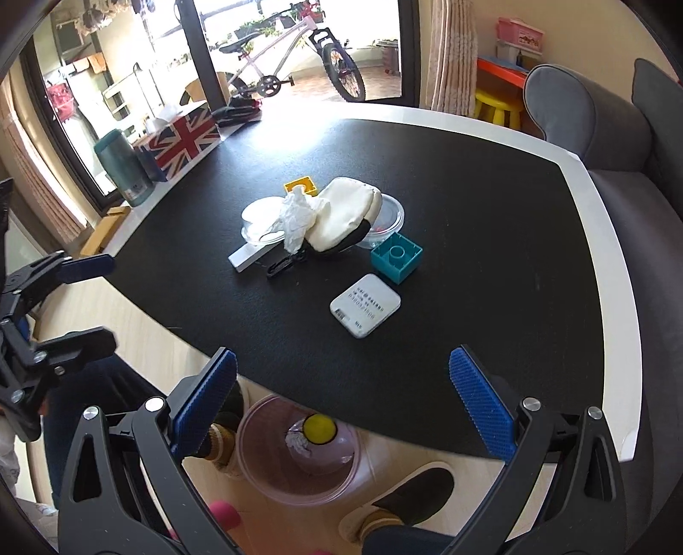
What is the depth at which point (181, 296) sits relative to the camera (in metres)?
0.24

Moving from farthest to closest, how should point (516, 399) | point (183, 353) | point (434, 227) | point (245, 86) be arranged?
point (245, 86) → point (183, 353) → point (434, 227) → point (516, 399)

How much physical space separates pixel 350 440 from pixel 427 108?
1545 mm

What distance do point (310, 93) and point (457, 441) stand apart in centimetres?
207.8

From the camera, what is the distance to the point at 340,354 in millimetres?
192

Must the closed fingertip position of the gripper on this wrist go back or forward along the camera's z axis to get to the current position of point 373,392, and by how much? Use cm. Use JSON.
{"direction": "forward", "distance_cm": 4.4}

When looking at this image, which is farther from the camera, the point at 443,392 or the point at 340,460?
the point at 340,460

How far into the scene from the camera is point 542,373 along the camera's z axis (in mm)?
156

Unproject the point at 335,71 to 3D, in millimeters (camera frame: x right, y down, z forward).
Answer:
(-32, -1211, 1200)

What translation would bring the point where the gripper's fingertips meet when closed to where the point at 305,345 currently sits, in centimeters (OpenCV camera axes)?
(-2.9, 1.6, 7.0)

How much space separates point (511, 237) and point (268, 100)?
162.1 cm

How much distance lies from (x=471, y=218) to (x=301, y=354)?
0.713ft

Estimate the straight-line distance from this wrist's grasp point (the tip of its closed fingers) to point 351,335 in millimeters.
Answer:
72

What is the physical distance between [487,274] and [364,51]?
9.132 ft

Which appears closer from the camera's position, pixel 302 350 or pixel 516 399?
pixel 516 399

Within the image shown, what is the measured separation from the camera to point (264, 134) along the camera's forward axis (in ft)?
1.42

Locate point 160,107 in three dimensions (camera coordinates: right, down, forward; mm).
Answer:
(-1998, -1884, 1931)

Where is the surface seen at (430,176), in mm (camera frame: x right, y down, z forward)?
(111, -126, 299)

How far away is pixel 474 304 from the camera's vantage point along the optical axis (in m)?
0.20

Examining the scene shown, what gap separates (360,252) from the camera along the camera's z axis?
0.801ft

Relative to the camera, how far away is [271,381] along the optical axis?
0.609ft

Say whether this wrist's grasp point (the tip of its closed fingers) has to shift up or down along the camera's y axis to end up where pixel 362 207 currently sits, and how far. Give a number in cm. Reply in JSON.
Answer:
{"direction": "up", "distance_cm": 9.3}

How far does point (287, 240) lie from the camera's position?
0.729ft

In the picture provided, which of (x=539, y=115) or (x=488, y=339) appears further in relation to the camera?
(x=539, y=115)

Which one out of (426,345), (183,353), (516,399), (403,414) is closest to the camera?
(516,399)

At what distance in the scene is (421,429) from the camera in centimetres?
15.3

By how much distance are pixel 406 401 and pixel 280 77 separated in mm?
1755
